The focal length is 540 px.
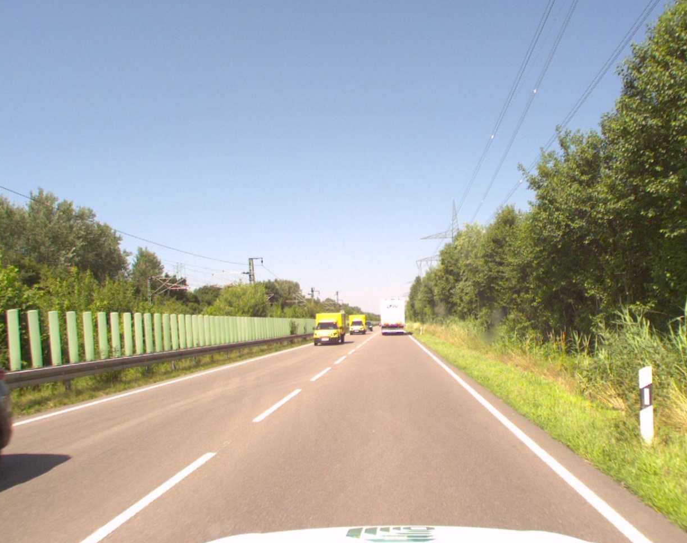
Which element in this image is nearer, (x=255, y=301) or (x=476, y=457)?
(x=476, y=457)

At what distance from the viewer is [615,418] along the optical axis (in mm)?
5400

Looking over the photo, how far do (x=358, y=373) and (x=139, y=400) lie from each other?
6512 millimetres

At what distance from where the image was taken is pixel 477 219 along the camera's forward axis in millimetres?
36025

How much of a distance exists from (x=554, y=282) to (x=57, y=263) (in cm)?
6539

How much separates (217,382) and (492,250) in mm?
20213

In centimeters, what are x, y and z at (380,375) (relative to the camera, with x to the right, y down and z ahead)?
(109, 296, 1536)

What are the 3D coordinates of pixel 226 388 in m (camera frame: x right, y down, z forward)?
(-2.80, 2.82, 13.21)

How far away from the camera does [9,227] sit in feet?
221

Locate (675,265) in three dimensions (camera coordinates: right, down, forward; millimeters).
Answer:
(7417, -126, 11679)

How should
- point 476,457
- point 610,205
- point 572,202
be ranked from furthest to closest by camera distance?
1. point 572,202
2. point 610,205
3. point 476,457

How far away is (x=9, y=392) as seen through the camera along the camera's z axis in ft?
19.1

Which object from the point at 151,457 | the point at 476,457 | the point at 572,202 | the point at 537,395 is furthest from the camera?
the point at 572,202

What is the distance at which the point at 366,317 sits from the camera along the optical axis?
70.1 m

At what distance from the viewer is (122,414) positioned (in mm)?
9578

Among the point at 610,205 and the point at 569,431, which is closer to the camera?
the point at 569,431

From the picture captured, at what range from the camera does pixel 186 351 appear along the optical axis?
62.4ft

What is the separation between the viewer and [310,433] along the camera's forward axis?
24.4 feet

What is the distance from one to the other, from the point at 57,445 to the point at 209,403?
4.47 metres

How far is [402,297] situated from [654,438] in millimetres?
52449

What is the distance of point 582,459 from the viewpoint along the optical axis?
557 cm

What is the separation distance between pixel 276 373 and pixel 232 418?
26.0ft

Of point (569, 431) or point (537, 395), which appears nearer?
point (569, 431)
